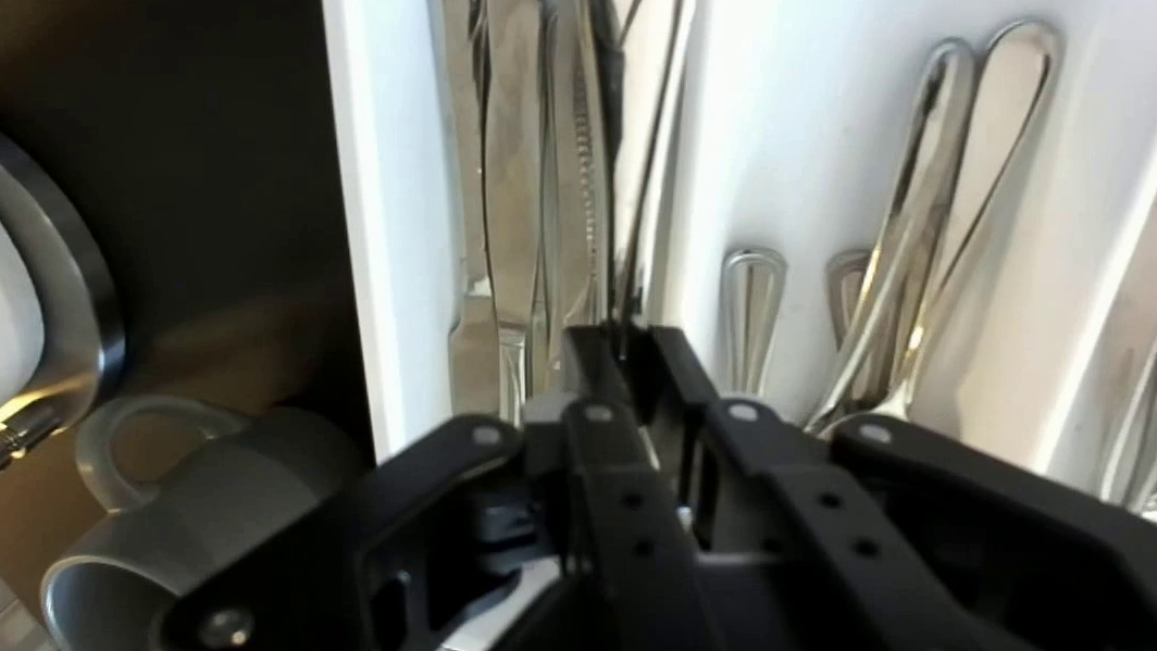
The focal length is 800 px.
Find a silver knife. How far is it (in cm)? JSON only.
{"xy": [512, 158], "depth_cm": 24.4}
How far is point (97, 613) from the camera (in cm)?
29.2
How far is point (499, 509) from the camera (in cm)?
11.9
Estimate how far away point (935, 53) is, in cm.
20.3
